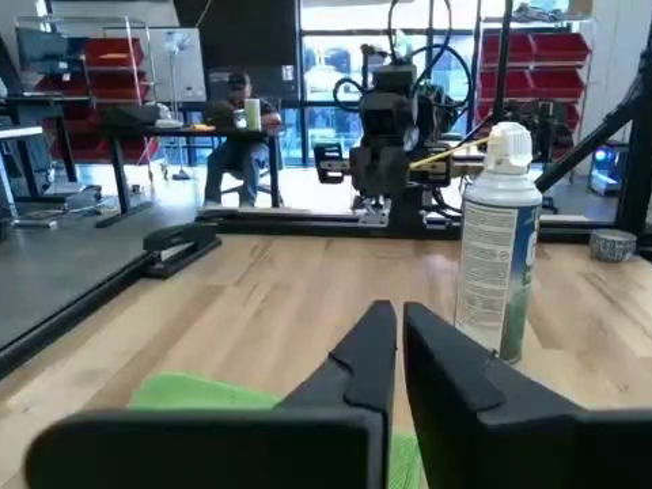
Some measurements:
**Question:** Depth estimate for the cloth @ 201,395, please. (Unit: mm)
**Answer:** 344 millimeters.

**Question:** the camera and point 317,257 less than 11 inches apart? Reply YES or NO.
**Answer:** NO.

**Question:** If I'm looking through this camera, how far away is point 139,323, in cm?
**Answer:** 50.0 centimeters.

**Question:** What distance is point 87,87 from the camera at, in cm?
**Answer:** 373.2 centimeters.

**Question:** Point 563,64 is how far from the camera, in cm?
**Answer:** 317.2 centimeters.

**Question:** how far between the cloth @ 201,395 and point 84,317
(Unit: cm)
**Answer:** 24.9 centimeters.

